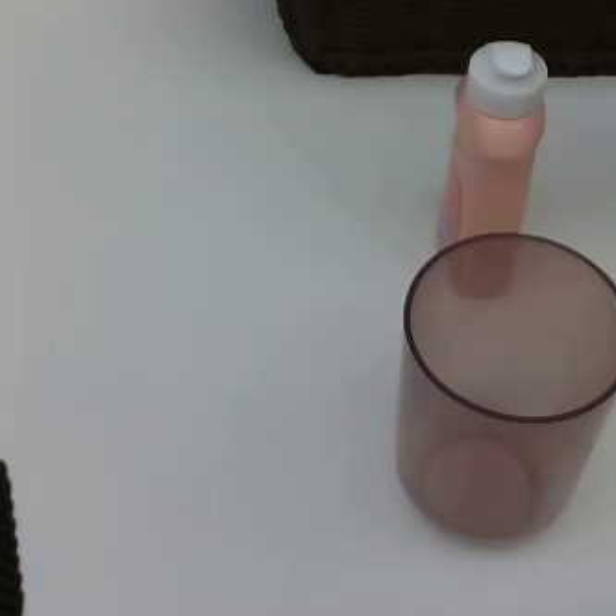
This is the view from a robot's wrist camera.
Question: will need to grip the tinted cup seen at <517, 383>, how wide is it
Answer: approximately 6.5 cm

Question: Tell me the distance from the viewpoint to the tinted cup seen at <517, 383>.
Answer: approximately 37.3 cm

